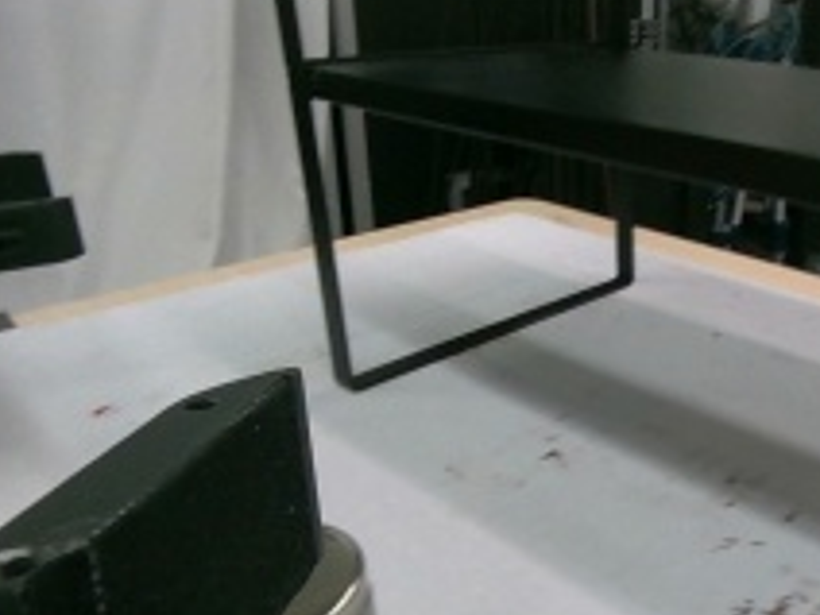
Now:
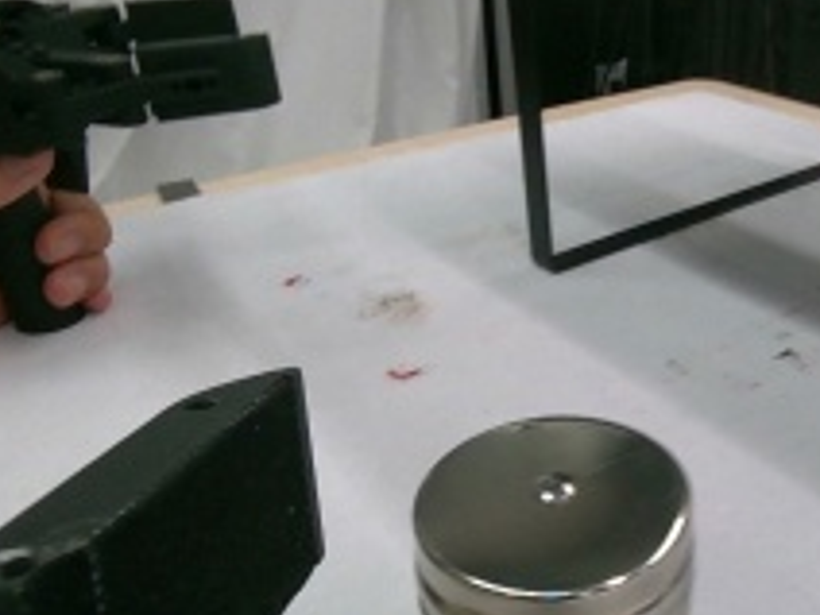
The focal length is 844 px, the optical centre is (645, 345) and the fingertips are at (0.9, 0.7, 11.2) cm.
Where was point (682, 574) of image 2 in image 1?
out of view
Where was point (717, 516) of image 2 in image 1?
[469, 598]
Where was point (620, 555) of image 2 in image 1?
[304, 614]
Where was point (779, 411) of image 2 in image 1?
[536, 505]
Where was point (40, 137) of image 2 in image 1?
out of view
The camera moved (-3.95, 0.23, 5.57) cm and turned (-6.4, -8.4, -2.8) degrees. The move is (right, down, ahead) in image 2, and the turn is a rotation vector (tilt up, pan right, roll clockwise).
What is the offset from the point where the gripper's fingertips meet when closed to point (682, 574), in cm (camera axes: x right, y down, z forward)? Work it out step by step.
Same point in image 1: out of view, so can't triangulate
Depth by eye ≈ 12.0 cm
Right of the camera = (x - centre x) * depth / focal length = (682 - 645) * 12.0 / 844 = 0.5 cm
Down from the camera = (y - centre y) * depth / focal length = (574 - 345) * 12.0 / 844 = 3.3 cm
From the fingertips = (right, down, depth) - fingertips = (0.5, 3.3, 12.0) - (0.9, 0.7, 11.2) = (-0.4, 2.6, 0.8) cm
Would the fingertips close on that exact spot? no
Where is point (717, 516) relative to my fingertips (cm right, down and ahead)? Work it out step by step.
Same point in image 1: (469, 598)
Lens distortion: small
With the camera's turn undone = (469, 598) rotated by (6.4, 8.4, 2.8) degrees = (589, 489)
Disparity in x = 589 - 717 = -128 px
Pixels from centre = 589 - 645 = -56 px
Depth = (focal length * move right - pixels from centre * move ahead) / disparity = (844 * (-3.95) - (-56) * 5.57) / (-128) = (-3333.8 - (-311.92)) / (-128) = -3021.88 / (-128) = 23.6 cm
Right of the camera = (x - centre x) * depth / focal length = (717 - 645) * 23.6 / 844 = 2.0 cm
Down from the camera = (y - centre y) * depth / focal length = (516 - 345) * 23.6 / 844 = 4.8 cm
From the fingertips = (right, down, depth) - fingertips = (2.0, 4.8, 23.6) - (0.9, 0.7, 11.2) = (1.1, 4.1, 12.4) cm
Would the fingertips close on that exact spot? no
